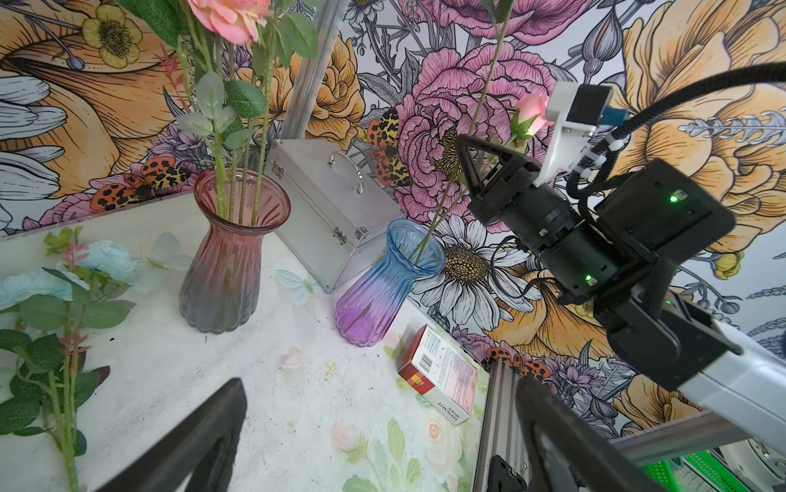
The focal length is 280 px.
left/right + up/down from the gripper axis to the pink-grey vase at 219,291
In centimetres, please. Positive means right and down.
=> [-21.3, 13.0]
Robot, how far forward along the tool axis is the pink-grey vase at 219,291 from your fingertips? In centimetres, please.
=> 22.7
